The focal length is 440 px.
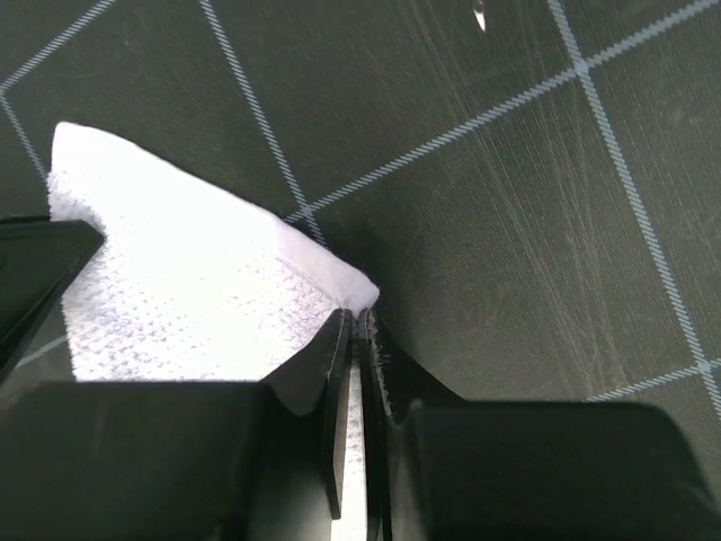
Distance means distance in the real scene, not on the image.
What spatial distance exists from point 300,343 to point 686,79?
15.7 centimetres

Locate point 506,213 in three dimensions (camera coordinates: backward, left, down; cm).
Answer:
(-15.3, -5.0, -2.0)

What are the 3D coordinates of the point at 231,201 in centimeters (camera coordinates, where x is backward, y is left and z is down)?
(-17.4, 5.2, -2.7)

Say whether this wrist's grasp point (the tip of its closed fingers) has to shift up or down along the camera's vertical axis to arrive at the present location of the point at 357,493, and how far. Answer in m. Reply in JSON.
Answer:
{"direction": "down", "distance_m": 0.075}

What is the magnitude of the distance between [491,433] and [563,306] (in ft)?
0.45

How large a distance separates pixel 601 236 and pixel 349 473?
13.3 cm

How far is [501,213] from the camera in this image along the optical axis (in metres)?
0.15

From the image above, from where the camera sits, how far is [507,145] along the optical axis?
14.9cm

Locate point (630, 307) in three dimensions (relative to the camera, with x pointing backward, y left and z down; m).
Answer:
(-0.150, -0.092, 0.013)

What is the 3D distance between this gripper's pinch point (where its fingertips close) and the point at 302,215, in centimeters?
4.9

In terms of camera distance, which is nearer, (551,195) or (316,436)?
(316,436)

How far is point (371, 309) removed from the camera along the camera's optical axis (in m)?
0.16

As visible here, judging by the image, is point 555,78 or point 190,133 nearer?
point 555,78

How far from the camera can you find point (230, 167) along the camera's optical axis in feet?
0.57

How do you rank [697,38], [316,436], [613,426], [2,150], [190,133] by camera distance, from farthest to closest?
1. [2,150]
2. [190,133]
3. [697,38]
4. [316,436]
5. [613,426]

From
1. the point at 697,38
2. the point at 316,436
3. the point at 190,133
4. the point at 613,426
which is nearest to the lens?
the point at 613,426

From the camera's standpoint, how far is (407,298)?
0.17m

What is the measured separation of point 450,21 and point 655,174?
0.272ft

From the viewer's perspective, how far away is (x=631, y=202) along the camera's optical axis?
0.14 meters

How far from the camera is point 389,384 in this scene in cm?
8.5

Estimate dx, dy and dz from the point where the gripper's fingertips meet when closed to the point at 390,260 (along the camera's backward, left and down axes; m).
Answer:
(-0.017, -0.013, -0.021)

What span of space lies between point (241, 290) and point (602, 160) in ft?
0.45

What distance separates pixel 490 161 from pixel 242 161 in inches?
3.67

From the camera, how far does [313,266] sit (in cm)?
16.8

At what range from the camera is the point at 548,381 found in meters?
0.16

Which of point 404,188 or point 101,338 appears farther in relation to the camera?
point 101,338

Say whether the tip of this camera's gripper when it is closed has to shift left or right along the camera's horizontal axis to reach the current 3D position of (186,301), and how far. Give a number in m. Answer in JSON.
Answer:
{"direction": "left", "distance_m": 0.070}
